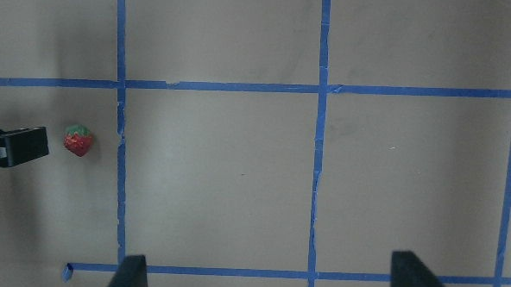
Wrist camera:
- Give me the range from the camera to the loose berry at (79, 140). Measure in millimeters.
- 465 mm.
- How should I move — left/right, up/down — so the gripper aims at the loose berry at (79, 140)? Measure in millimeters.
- Left by 197 mm, then up by 1 mm.
